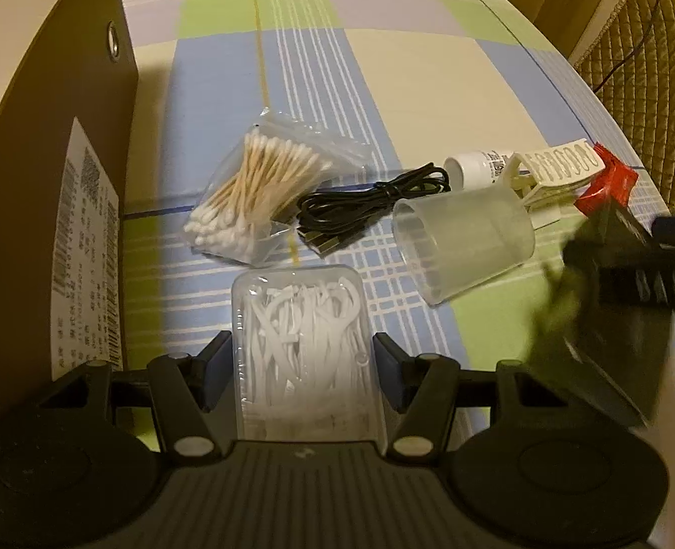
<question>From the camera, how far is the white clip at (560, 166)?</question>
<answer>around 200 mm</answer>
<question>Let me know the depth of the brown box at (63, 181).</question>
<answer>around 101 mm</answer>
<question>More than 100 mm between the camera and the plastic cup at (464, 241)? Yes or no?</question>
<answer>yes</answer>
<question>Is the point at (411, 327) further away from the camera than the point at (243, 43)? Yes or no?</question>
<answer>no</answer>
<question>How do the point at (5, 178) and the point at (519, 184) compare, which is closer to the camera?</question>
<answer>the point at (5, 178)</answer>
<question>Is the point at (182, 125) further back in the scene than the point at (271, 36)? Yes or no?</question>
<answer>no</answer>
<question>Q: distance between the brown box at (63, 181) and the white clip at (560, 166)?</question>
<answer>around 259 mm</answer>
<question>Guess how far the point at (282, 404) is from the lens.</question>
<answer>around 128 mm</answer>
